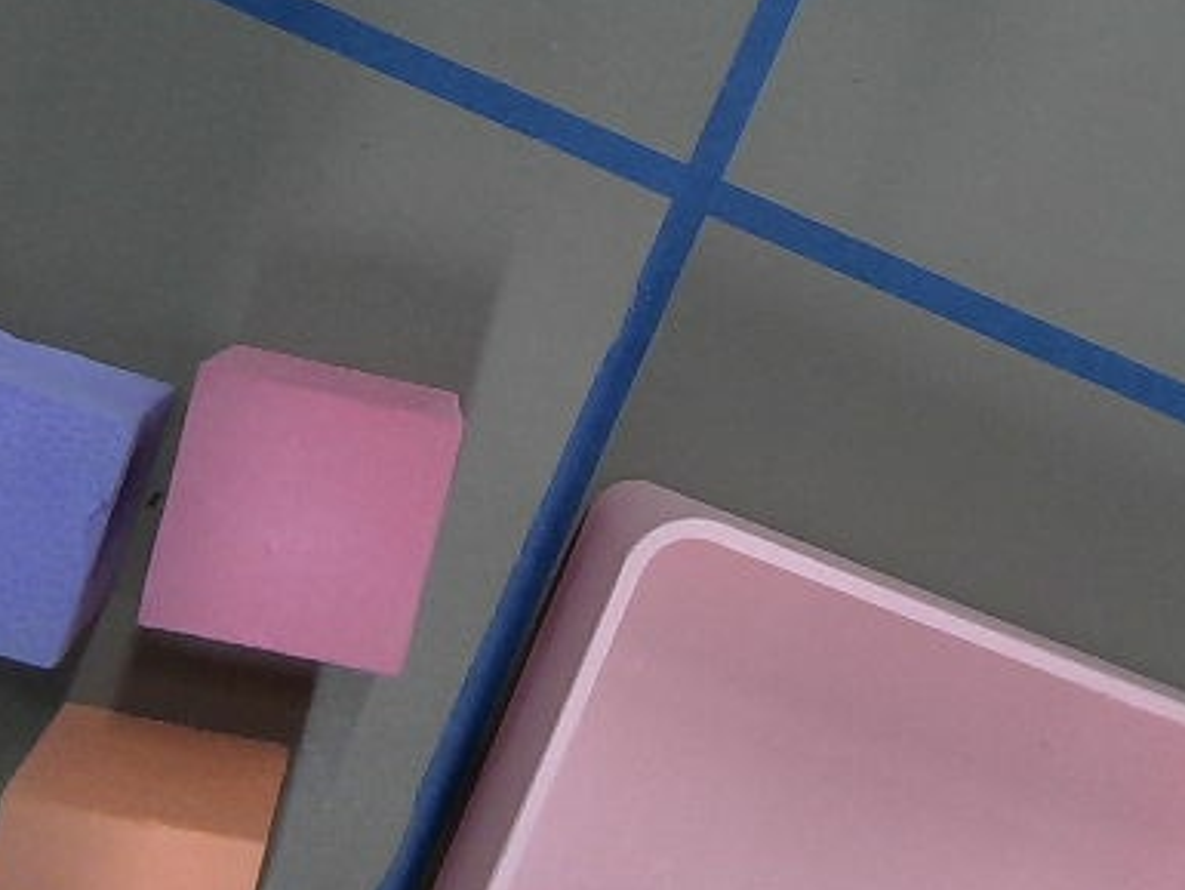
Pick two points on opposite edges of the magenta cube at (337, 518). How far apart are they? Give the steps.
Physical size ≈ 5.9 cm
Edges: (172, 480), (436, 541)
Apparent size = √((436 - 172)² + (541 - 480)²) = 271 px
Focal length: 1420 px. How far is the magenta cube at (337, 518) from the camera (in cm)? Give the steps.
Distance = focal length × physical size / apparent size = 1420 × 5.9 / 271 = 30.9 cm
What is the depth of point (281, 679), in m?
0.38
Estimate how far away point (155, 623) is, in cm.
31.3
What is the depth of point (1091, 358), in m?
0.39
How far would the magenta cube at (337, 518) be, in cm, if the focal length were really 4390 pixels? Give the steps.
Distance = focal length × physical size / apparent size = 4390 × 5.9 / 271 = 95.6 cm
